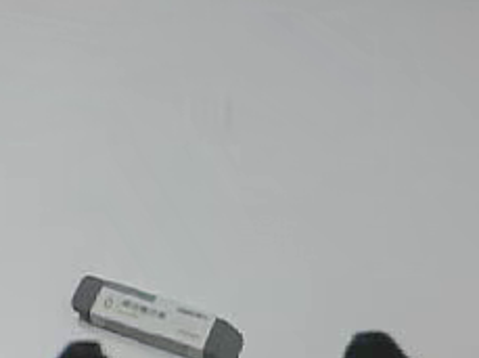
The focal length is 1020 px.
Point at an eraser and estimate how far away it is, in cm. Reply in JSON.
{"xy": [151, 319], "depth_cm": 36.4}
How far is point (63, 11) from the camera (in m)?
0.46
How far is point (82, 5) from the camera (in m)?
0.47
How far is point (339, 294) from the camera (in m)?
0.38
